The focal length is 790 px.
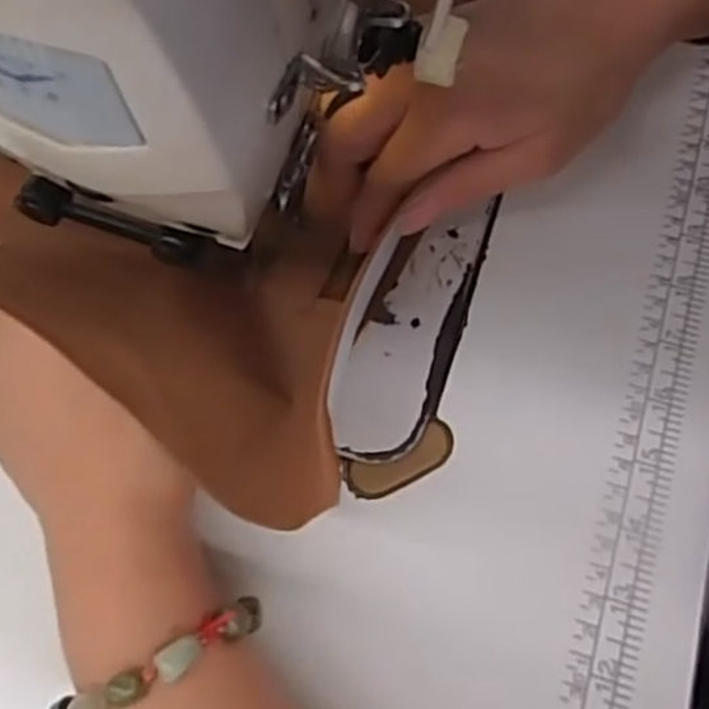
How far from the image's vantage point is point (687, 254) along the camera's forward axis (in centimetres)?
32.6

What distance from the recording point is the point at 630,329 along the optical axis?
31.9cm

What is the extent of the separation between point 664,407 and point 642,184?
100mm

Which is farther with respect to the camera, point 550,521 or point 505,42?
point 550,521

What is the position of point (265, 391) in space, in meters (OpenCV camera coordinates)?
(-0.032, 0.012, 0.299)

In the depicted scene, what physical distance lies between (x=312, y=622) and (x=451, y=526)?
6.0 centimetres

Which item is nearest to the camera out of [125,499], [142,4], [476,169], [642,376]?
[142,4]

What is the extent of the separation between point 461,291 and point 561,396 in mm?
59

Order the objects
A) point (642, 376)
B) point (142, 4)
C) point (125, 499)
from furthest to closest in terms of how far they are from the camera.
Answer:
1. point (642, 376)
2. point (125, 499)
3. point (142, 4)

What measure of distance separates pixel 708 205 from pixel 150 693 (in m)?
0.28

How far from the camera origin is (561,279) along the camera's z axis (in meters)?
0.33

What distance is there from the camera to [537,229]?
0.34m

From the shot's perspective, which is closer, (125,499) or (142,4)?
(142,4)

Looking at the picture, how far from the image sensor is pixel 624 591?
0.29 metres

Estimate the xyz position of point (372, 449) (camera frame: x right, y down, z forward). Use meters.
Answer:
(0.008, 0.035, 0.313)

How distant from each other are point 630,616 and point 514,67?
0.20 metres

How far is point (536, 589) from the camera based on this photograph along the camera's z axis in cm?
29.3

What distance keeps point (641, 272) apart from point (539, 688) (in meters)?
0.17

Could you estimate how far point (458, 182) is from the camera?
28.8 cm

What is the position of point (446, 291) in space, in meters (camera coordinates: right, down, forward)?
(0.040, -0.028, 0.329)

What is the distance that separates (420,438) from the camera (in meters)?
0.31

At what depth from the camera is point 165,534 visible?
0.26 m

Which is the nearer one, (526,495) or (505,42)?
(505,42)
